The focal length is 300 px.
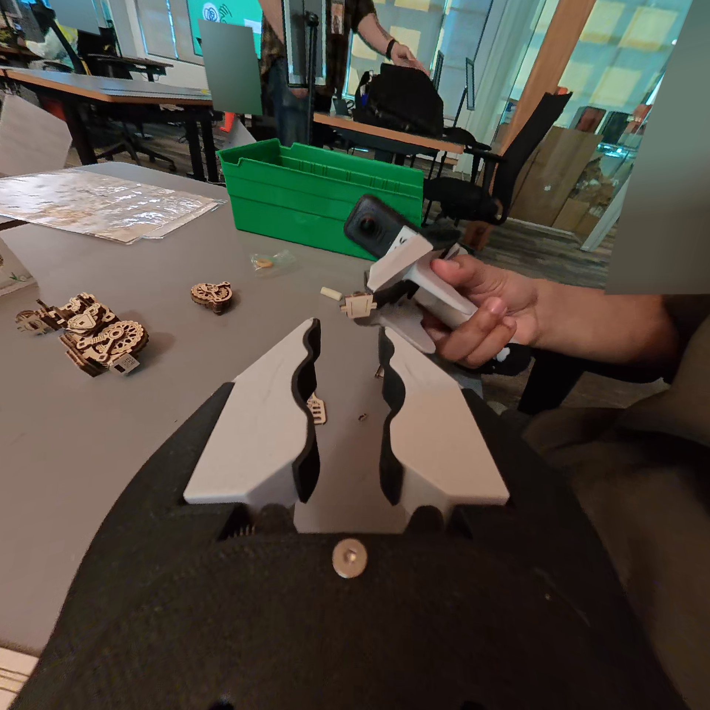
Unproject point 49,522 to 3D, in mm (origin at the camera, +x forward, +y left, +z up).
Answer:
(156, 159, -87)

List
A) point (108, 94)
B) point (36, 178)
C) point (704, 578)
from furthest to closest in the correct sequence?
point (108, 94), point (36, 178), point (704, 578)

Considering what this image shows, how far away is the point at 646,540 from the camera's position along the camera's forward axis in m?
0.156

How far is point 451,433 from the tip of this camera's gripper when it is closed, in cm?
8.6

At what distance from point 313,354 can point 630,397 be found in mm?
1881

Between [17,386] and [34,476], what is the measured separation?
0.082 metres

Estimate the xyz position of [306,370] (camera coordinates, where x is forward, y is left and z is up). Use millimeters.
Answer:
(103, 17, -5)

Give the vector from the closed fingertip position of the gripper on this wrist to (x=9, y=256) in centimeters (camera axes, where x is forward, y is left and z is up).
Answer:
(12.6, 32.3, 7.7)

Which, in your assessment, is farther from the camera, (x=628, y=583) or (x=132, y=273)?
(x=132, y=273)

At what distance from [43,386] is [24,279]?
0.156 meters

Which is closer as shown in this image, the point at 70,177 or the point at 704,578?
the point at 704,578

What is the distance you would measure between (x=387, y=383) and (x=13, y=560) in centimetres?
19.8

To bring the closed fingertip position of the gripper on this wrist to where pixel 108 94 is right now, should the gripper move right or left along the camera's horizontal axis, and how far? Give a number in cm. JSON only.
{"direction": "left", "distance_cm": 128.6}

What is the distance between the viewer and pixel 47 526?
0.154 metres

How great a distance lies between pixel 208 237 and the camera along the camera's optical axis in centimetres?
43.2

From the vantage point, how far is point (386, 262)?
160mm

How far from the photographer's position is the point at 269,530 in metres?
0.057

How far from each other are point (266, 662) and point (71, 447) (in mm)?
220

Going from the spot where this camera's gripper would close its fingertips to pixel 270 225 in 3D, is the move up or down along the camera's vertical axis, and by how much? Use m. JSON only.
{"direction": "up", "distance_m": 0.182}

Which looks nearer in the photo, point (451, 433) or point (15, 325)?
point (451, 433)

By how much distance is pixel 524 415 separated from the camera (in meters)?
0.338

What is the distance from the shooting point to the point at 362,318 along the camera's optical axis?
0.587 ft

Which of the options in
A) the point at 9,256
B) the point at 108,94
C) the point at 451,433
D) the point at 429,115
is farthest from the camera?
the point at 108,94

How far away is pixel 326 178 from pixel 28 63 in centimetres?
453.5

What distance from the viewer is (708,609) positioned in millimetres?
123

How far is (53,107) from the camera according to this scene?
2467 mm

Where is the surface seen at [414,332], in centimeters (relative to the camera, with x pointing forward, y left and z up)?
(20.3, -4.0, 1.5)
